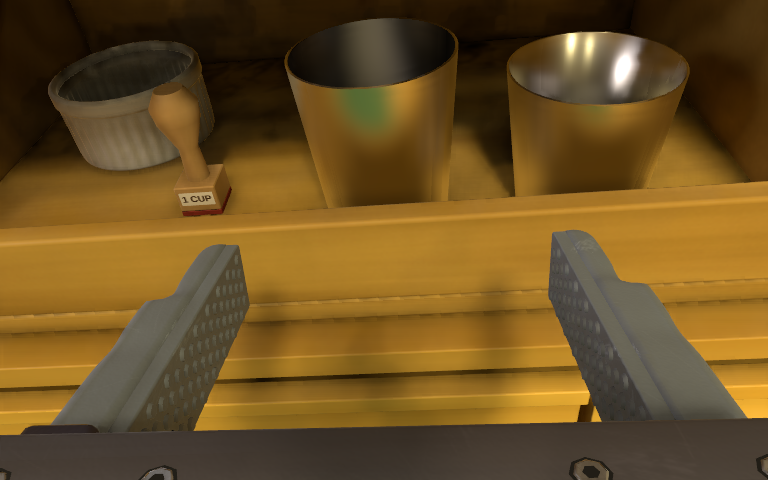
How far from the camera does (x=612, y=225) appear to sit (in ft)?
0.745

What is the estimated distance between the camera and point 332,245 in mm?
237

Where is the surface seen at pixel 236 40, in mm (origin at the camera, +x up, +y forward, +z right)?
(155, 461, -115)

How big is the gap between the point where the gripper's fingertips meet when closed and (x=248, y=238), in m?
0.093

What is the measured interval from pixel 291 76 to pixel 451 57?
65 millimetres

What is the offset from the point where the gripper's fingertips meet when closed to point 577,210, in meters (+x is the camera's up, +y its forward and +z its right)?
(0.019, 0.060, 0.070)

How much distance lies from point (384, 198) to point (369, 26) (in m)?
0.085

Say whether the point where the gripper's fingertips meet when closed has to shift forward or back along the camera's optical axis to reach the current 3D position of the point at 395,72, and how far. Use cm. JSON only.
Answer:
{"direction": "forward", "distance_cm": 12.9}

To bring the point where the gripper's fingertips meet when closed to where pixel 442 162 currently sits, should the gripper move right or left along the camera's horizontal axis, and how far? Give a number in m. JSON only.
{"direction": "right", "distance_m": 0.023}

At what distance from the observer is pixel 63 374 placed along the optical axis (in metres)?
0.264

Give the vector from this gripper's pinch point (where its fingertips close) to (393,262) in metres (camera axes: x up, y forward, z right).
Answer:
(-0.001, 0.079, 0.001)

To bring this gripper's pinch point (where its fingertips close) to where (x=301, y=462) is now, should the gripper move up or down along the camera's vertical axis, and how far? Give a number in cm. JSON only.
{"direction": "down", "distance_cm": 1.9}

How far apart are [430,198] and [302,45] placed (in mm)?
90

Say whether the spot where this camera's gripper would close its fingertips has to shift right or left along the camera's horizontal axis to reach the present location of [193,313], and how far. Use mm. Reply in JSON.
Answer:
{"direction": "left", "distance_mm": 45}

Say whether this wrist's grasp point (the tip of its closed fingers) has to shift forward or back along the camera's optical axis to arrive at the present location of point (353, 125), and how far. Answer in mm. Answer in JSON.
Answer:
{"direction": "forward", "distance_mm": 72}

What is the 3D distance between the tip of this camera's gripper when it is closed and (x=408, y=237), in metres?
0.071

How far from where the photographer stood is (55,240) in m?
0.240

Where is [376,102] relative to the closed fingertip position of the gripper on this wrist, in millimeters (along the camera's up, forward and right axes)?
(61, 64, -6)

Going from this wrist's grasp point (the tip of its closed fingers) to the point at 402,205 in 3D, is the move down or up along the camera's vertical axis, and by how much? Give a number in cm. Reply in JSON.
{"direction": "up", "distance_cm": 2.2}

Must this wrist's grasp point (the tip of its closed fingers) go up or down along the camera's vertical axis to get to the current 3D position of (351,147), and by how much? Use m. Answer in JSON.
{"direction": "up", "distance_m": 0.046}
